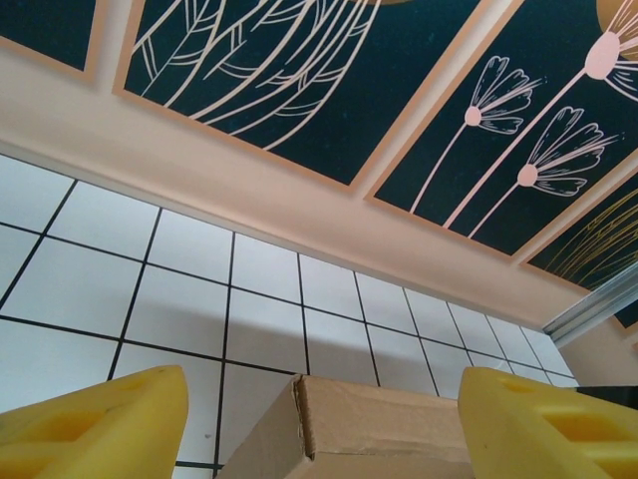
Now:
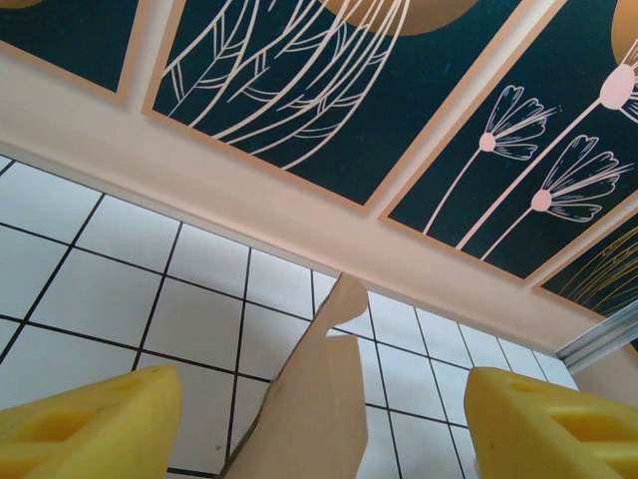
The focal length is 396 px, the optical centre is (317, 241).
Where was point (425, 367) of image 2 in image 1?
[415, 347]
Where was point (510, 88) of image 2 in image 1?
[495, 59]
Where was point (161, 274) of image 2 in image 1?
[142, 262]
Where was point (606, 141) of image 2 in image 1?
[591, 112]
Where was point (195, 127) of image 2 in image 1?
[171, 107]
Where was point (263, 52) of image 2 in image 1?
[239, 24]
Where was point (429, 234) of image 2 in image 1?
[416, 212]
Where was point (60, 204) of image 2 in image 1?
[29, 191]
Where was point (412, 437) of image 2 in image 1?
hidden
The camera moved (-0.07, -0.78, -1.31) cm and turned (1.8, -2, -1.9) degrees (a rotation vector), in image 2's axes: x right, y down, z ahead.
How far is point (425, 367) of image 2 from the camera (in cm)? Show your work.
Same point in image 1: (415, 347)
Lens distortion: small
Corrected for the turn = (415, 347) rotated by (-1.8, 2, 1.9) degrees = (427, 365)
Shift in x = 427 − 425 = 2 px, too small to triangulate
Depth by eye ≈ 57.6 cm
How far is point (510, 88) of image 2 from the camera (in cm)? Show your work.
Same point in image 1: (495, 59)
Lens distortion: small
Corrected for the turn = (495, 59) rotated by (-1.8, 2, 1.9) degrees = (515, 77)
Shift in y = 77 − 88 = -11 px
Pixels from centre = 77 − 241 = -164 px
Depth = (focal length × move down − pixels from centre × move ahead) / shift = (396 × (-0.78) − (-164) × (-1.31)) / (-11) = (-308.88 − 214.84) / (-11) = -523.72 / (-11) = 47.6 cm
